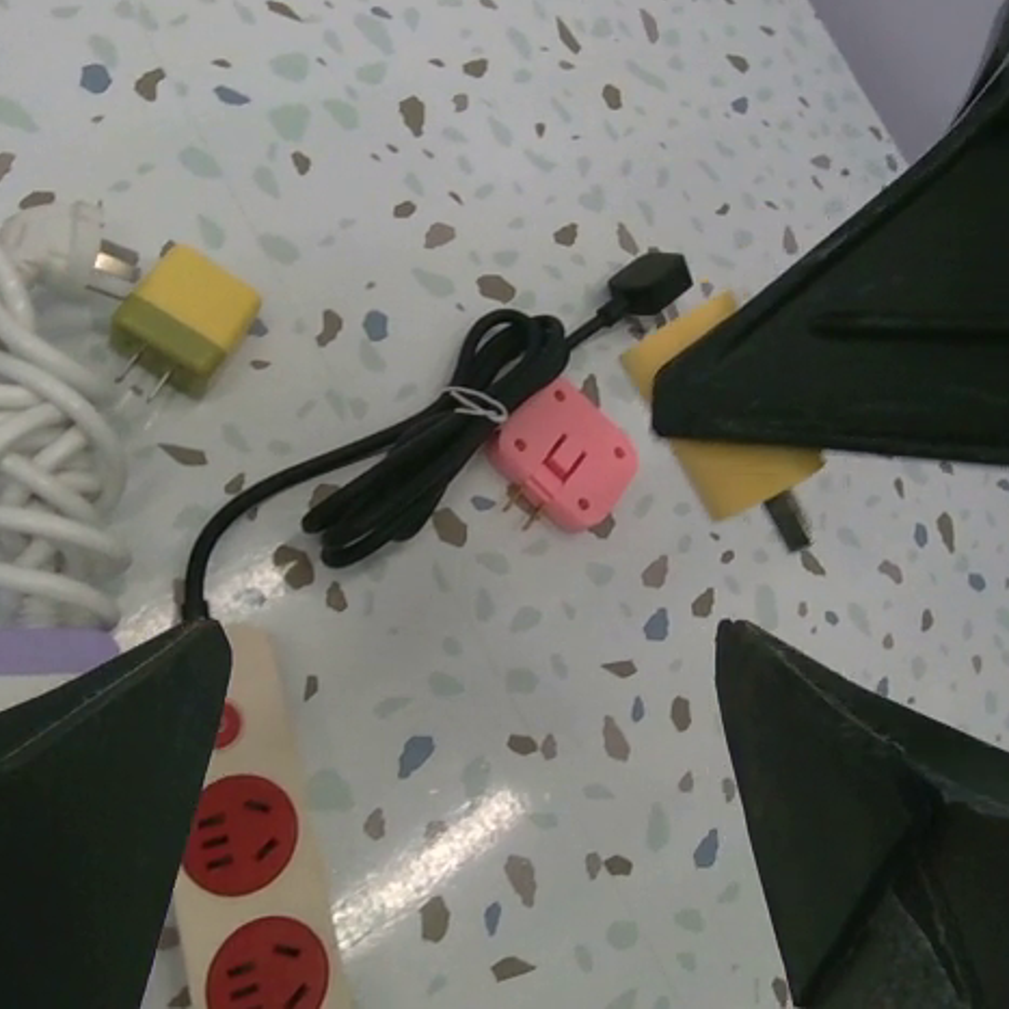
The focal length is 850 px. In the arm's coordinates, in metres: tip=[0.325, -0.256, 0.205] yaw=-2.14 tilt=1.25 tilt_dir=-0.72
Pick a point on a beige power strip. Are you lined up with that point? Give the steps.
Beige power strip: at (253, 917)
Where the gripper would land if it went straight down: (284, 725)
Error right in the picture ≈ -0.004 m
Error up in the picture ≈ -0.059 m
Picture right, in the arm's axes = (cos(yaw), sin(yaw)) = (cos(-2.14), sin(-2.14)) = (-0.539, -0.842)
Picture up, in the arm's axes = (-sin(yaw), cos(yaw)) = (0.842, -0.539)
Move = error right · picture right + error up · picture up = -0.004 · (-0.539, -0.842) + (-0.059) · (0.842, -0.539) = (-0.048, 0.035) m
Goal = tip + move = (0.325, -0.256) + (-0.048, 0.035) = (0.277, -0.221) m
Length of the move = √((-0.048)² + 0.035²) = 0.059 m
Lined up (within 0.02 m)? 0.059 ≥ 0.02, so no
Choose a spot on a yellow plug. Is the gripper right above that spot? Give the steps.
Yellow plug: at (182, 323)
Where the gripper would land if it went straight down: (284, 725)
Error right in the picture ≈ -0.052 m
Error up in the picture ≈ 0.145 m
Picture right, in the arm's axes = (cos(yaw), sin(yaw)) = (cos(-2.14), sin(-2.14)) = (-0.539, -0.842)
Picture up, in the arm's axes = (-sin(yaw), cos(yaw)) = (0.842, -0.539)
Move = error right · picture right + error up · picture up = -0.052 · (-0.539, -0.842) + 0.145 · (0.842, -0.539) = (0.150, -0.034) m
Goal = tip + move = (0.325, -0.256) + (0.150, -0.034) = (0.475, -0.290) m
Length of the move = √(0.150² + (-0.034)²) = 0.154 m
Lined up (within 0.02 m)? 0.154 ≥ 0.02, so no
